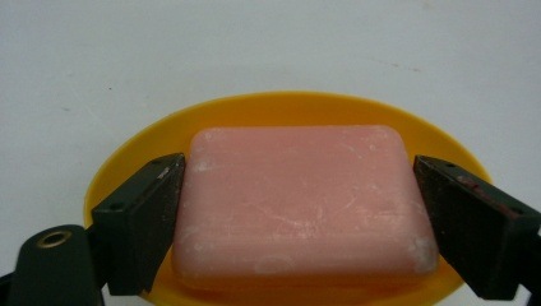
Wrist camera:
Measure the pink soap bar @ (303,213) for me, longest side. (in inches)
About 2.6 inches.
